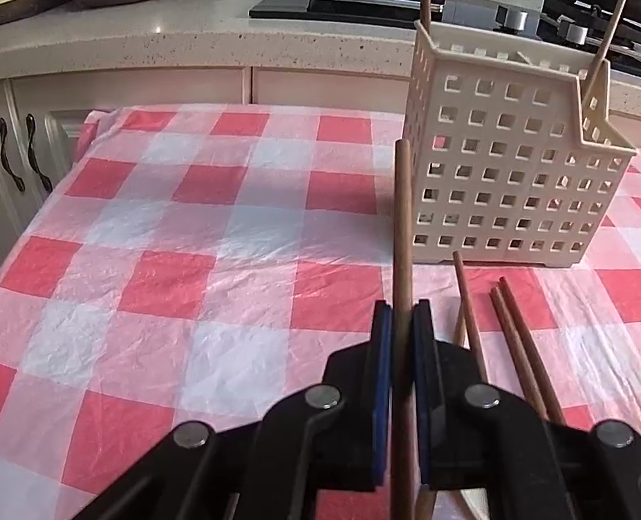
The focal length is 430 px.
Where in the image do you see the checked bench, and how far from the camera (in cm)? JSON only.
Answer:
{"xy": [163, 281], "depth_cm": 27.2}

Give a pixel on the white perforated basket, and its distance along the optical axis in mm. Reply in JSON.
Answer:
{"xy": [509, 184], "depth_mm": 238}

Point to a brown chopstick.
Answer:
(403, 226)

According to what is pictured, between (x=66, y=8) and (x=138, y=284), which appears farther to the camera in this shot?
(x=66, y=8)

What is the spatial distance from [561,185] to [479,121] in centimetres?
7.5

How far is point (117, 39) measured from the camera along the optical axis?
40.6 cm

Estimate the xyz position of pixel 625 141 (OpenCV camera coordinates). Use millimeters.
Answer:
(197, -74, 219)

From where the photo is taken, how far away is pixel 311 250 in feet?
0.979

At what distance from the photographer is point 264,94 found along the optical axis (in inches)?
18.52

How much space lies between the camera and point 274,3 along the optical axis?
0.490 metres

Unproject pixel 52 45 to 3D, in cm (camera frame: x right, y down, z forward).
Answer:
(-35.4, -24.6, 40.9)

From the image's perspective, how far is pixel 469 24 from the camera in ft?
1.685

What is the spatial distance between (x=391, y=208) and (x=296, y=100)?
0.214 metres

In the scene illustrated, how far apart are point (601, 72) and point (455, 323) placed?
0.213m

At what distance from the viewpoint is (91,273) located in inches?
10.73

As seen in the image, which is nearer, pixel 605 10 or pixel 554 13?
pixel 605 10

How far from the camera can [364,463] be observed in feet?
0.233

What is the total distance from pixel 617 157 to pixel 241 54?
14.75 inches

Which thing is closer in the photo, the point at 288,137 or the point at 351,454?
the point at 351,454

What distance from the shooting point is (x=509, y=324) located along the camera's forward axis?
0.800 ft
